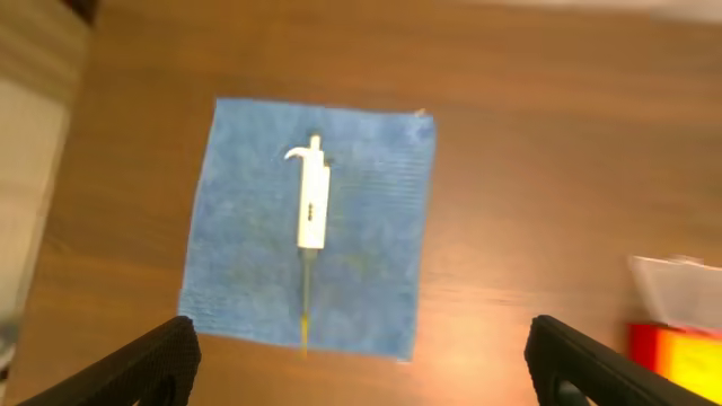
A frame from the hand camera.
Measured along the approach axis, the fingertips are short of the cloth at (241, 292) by two hundred seventy-two millimetres.
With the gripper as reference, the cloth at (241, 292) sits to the left.
